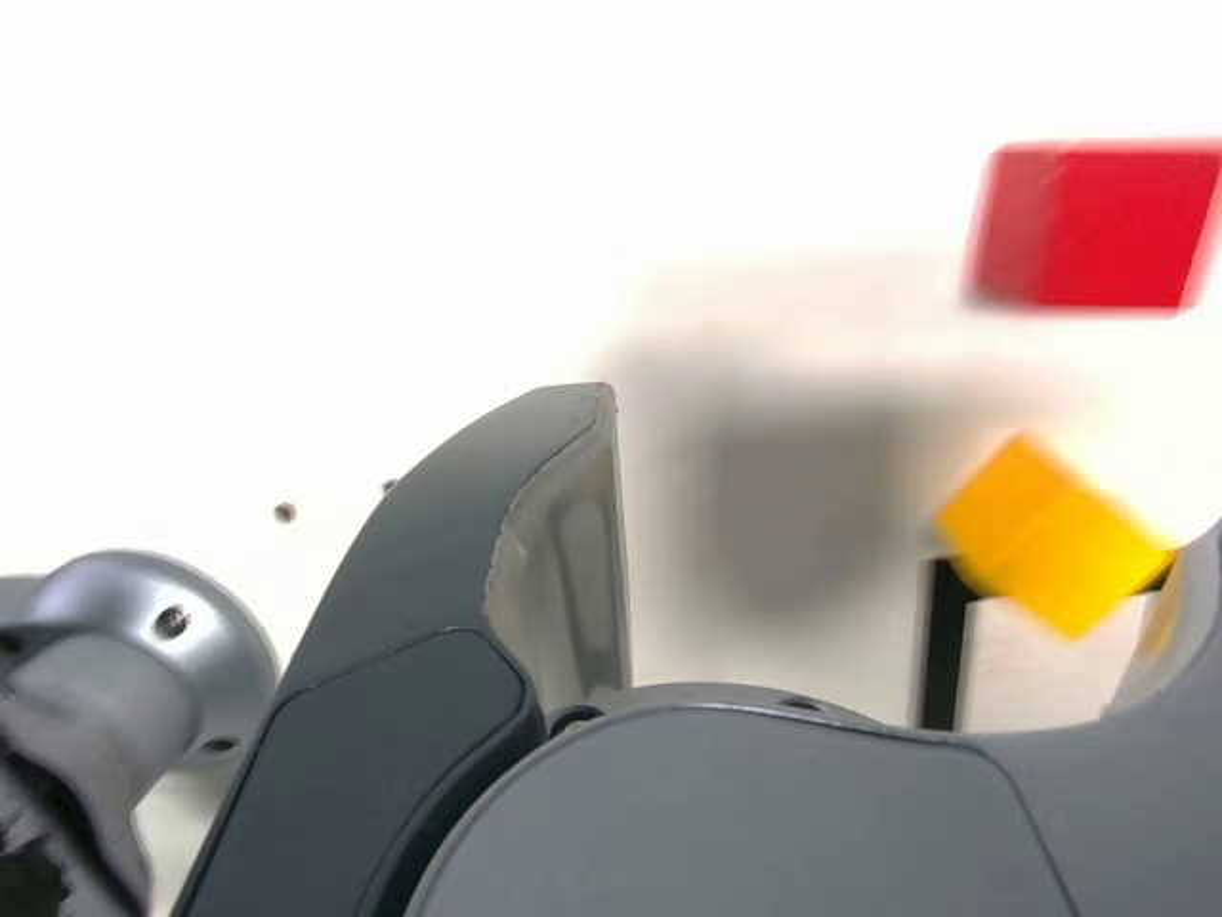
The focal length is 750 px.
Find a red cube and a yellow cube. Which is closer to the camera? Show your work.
Red cube: pixel (1096, 224), depth ≈ 17.8 cm
Yellow cube: pixel (1049, 532), depth ≈ 21.1 cm
Depths: 17.8 < 21.1
Closer: red cube
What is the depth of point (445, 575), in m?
0.080
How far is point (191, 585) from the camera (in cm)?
28.4
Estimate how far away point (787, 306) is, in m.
0.232
